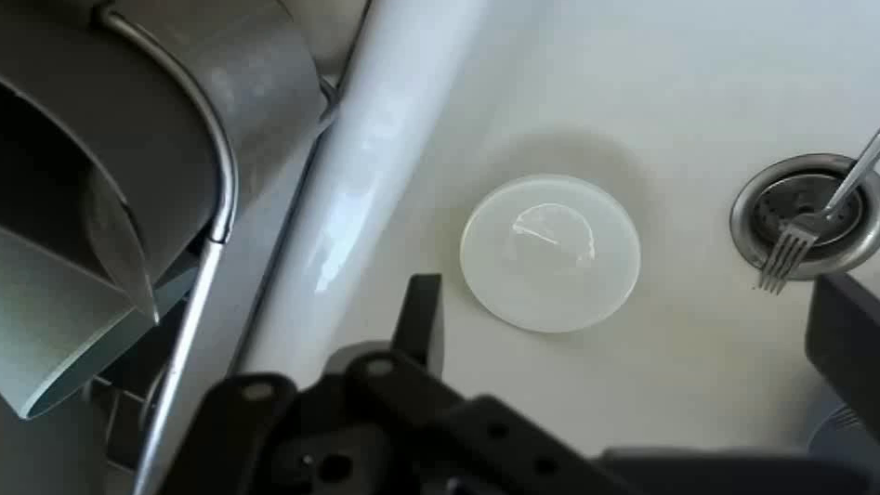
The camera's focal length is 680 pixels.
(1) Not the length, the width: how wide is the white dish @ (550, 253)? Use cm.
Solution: 13.8cm
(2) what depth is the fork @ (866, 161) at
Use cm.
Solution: 47.9cm
